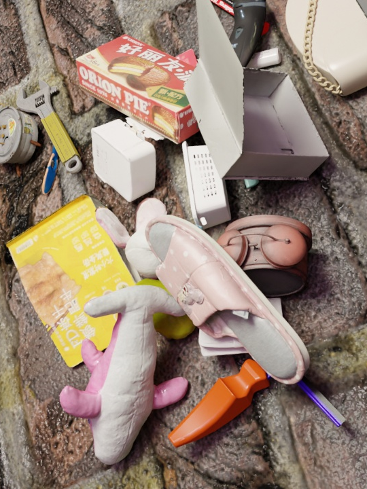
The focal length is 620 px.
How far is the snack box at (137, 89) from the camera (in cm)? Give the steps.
Edge pixels: (76, 59), (198, 129)
Actual size across the view ≈ 22.4 cm
Size in pixels = √((198 - 76)² + (129 - 59)²) = 141 px
Distance from the camera = focal length · actual size / size in pixels = 620 · 22.4 / 141 = 98.5 cm
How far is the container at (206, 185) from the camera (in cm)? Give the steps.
Edge pixels: (199, 145), (213, 226)
Actual size across the view ≈ 12.3 cm
Size in pixels = √((213 - 199)² + (226 - 145)²) = 82 px
Distance from the camera = focal length · actual size / size in pixels = 620 · 12.3 / 82 = 93.0 cm
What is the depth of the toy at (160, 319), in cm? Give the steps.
Edge pixels: (138, 281), (183, 338)
Actual size across the view ≈ 10.5 cm
Size in pixels = √((183 - 138)² + (338 - 281)²) = 73 px
Distance from the camera = focal length · actual size / size in pixels = 620 · 10.5 / 73 = 89.2 cm
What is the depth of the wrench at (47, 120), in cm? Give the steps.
Edge pixels: (19, 90), (81, 170)
Actual size across the view ≈ 18.2 cm
Size in pixels = √((81 - 19)² + (170 - 90)²) = 101 px
Distance from the camera = focal length · actual size / size in pixels = 620 · 18.2 / 101 = 111.7 cm
